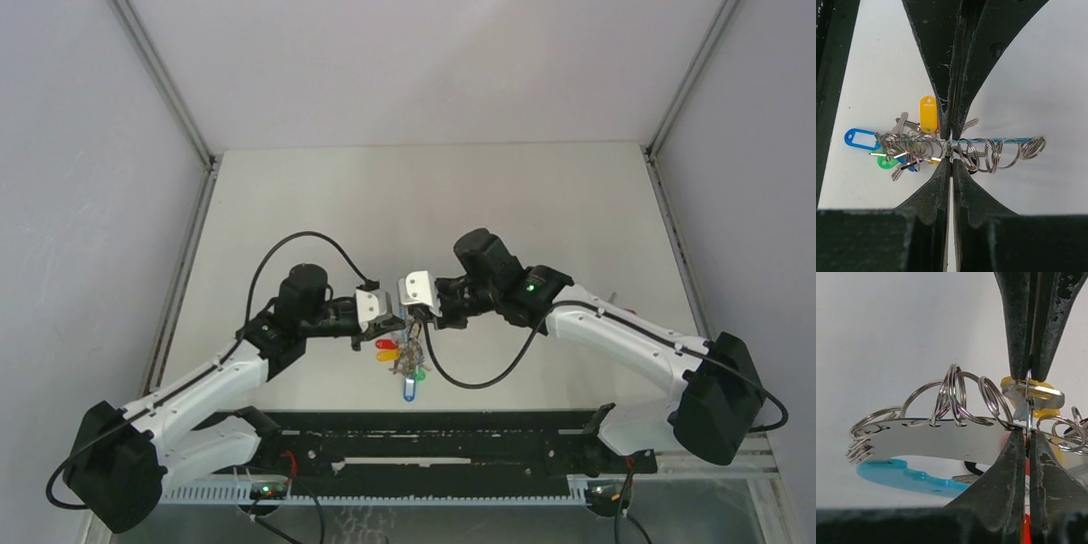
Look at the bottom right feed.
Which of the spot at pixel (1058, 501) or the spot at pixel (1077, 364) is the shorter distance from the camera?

the spot at pixel (1058, 501)

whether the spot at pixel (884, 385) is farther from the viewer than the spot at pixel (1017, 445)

yes

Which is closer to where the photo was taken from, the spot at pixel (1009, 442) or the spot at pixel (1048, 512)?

the spot at pixel (1048, 512)

